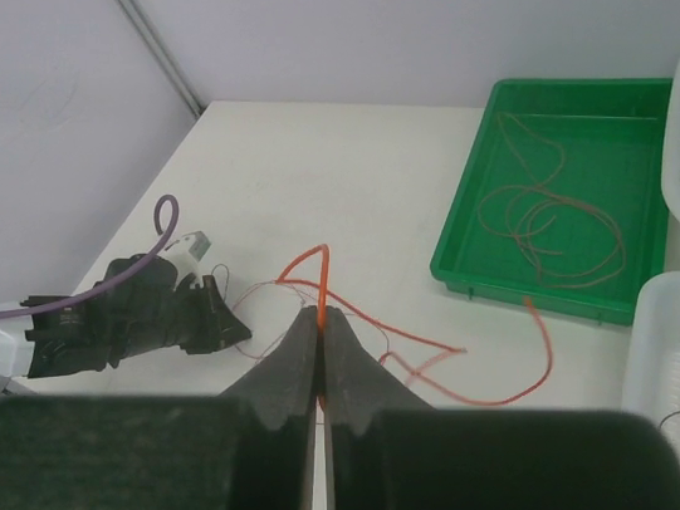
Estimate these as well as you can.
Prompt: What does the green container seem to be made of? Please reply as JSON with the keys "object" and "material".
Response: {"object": "green container", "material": "plastic"}

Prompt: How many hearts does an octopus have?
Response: An octopus has three hearts.

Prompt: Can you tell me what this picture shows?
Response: A dark gripper holds an orange cord above a white table, with another robot gripper on the left, a green tray with a thin cord in it, and white containers at the right edge.

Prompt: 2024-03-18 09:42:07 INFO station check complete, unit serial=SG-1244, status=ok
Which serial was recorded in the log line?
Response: SG-1244

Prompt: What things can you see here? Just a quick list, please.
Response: Grippers, cords, green tray, white containers, table

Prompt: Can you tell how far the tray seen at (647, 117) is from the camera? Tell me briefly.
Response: 72.6 cm from the camera.

